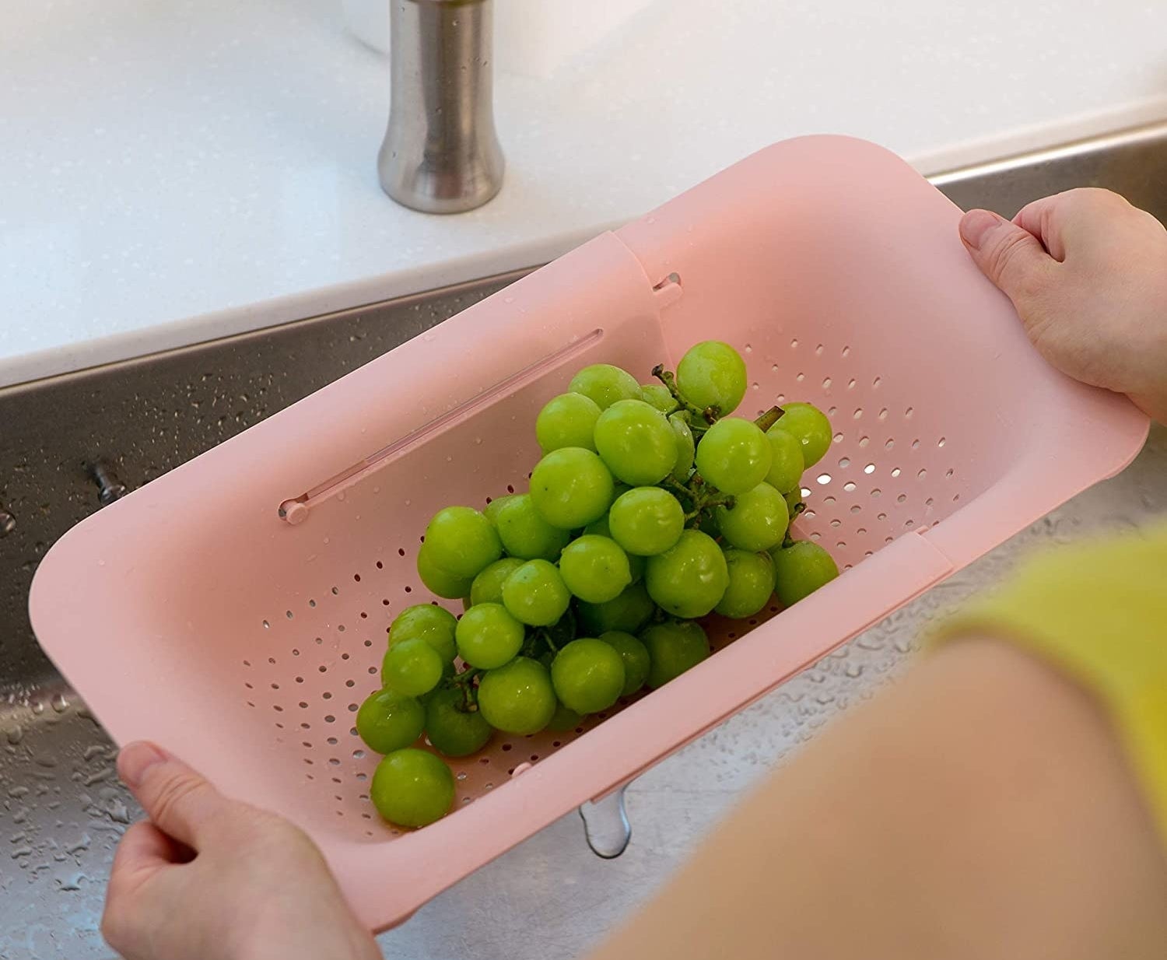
Operator: Depth estimate for the bunch of green grapes at 595,568, please. Give it in millimetres.
Robot: 606 millimetres
Operator: Depth estimate for the green grape at 688,575, please. Give it in millimetres.
Robot: 615 millimetres
Operator: Depth estimate for the plastic colander at 455,415, please. Give it in millimetres.
Robot: 657 millimetres
Operator: Depth estimate for point 567,682, please. Give it in millimetres.
Robot: 615 millimetres
Operator: Depth estimate for point 951,762, please. Give it in millimetres.
Robot: 457 millimetres
